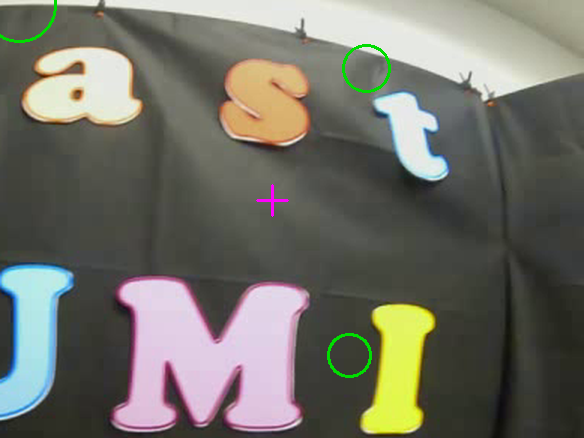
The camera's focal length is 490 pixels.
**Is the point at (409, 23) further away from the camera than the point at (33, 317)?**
Yes.

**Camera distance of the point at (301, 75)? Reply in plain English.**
I'd say 45.9 in.

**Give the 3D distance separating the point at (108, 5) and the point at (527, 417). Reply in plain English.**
Just about 59.9 in.

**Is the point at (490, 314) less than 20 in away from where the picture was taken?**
No.

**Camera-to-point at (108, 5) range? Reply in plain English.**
I'd estimate 43.0 in.

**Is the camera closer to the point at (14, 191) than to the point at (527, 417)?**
Yes.

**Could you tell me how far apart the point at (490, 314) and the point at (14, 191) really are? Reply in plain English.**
The distance is about 43.0 in.

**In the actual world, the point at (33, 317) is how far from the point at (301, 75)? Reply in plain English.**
Around 34.7 in.

